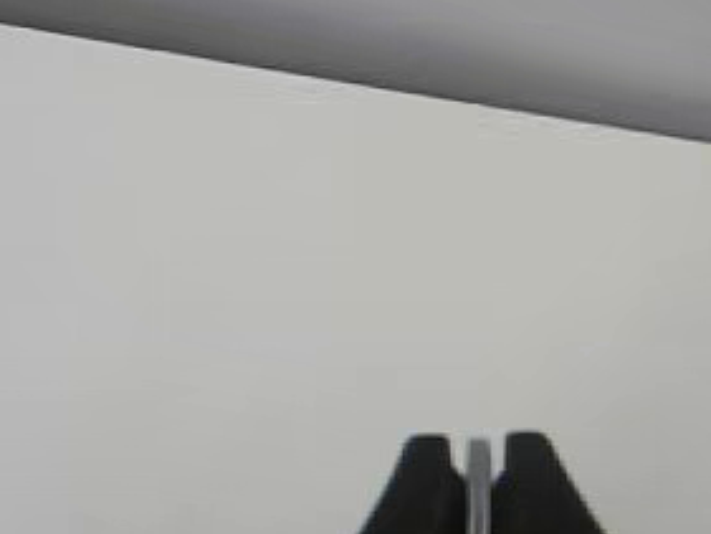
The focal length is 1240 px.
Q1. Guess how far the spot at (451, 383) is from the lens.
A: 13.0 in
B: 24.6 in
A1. A

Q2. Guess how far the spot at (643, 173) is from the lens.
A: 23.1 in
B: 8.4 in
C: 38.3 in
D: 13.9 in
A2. D

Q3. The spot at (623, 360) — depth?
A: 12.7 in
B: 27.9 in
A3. A

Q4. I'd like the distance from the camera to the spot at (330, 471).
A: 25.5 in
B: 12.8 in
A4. B

